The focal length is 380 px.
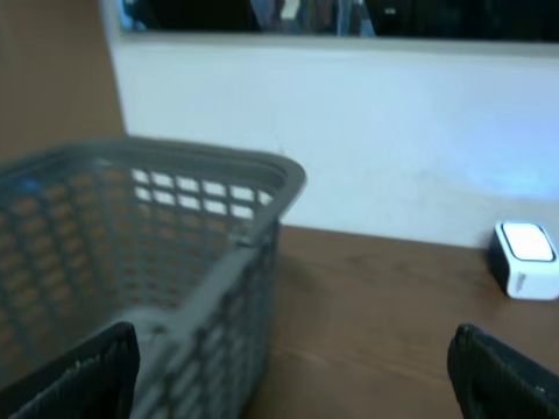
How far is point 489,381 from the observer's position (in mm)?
75

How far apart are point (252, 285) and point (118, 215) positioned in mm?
254

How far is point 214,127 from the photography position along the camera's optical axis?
0.776m

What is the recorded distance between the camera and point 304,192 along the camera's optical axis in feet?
2.597

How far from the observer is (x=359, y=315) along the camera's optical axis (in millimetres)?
580

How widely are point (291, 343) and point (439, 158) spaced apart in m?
0.427

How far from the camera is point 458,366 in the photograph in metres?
0.089

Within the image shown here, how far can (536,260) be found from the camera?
0.591 meters

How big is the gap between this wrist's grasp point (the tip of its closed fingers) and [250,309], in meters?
0.242

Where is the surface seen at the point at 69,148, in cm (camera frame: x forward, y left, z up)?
(43.9, 24.1, 7.0)

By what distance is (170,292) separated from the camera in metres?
0.521

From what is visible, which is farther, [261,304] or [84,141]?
[84,141]

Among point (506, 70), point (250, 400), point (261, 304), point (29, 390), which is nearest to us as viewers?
point (29, 390)

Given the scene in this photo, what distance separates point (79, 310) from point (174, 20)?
0.556 meters

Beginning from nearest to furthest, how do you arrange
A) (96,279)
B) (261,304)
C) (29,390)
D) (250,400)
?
(29,390)
(261,304)
(250,400)
(96,279)

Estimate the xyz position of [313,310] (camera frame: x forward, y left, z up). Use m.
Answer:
(0.593, -0.054, -0.158)

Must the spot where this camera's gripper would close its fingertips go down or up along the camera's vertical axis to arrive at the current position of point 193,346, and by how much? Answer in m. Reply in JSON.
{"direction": "down", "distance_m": 0.048}

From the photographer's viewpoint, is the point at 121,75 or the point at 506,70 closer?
the point at 506,70

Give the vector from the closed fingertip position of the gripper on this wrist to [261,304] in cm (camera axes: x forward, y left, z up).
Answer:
(27.1, 1.9, -5.8)

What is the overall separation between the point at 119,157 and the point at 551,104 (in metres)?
0.665

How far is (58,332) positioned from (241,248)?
32.8 centimetres

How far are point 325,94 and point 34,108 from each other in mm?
479

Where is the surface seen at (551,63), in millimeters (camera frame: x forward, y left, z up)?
(582, -432, 232)

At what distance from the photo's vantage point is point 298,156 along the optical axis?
29.87 inches

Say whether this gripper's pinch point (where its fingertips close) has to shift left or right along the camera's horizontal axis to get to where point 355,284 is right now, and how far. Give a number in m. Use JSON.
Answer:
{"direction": "right", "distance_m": 0.129}

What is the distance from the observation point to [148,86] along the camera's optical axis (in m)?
0.773
